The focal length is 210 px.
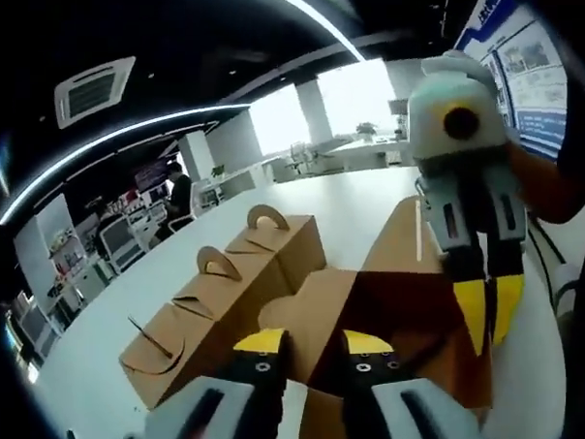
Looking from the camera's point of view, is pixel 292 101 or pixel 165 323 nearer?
pixel 165 323

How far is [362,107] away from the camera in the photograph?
363.2cm

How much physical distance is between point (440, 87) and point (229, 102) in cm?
510.7

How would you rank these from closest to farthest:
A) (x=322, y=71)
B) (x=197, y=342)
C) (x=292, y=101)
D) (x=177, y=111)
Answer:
1. (x=197, y=342)
2. (x=177, y=111)
3. (x=322, y=71)
4. (x=292, y=101)

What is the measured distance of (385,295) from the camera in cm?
14.8

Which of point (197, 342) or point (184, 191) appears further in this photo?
point (184, 191)

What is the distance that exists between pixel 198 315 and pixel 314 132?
4.686 meters

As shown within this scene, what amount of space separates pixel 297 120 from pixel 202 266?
15.620 feet

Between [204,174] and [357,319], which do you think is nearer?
[357,319]

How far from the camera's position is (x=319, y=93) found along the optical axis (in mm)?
3874

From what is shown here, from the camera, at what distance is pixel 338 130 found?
4087 millimetres

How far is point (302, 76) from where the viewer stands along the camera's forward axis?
377.4 cm

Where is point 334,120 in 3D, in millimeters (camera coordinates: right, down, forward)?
(870, -2174, 4031)

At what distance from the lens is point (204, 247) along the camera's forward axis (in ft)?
0.654

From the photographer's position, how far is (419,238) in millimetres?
147

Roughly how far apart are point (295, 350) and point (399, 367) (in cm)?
6.2

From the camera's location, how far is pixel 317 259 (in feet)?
0.951

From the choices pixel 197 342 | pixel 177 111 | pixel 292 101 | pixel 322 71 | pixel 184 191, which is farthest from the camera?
pixel 292 101

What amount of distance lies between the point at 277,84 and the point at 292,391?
16.815ft

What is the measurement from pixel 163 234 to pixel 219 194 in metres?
2.303

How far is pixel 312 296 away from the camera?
142mm

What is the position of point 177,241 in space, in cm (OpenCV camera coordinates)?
(-45.6, 7.7, 71.6)

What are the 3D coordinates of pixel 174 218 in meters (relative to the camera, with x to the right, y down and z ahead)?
(-1.292, -0.039, 1.979)
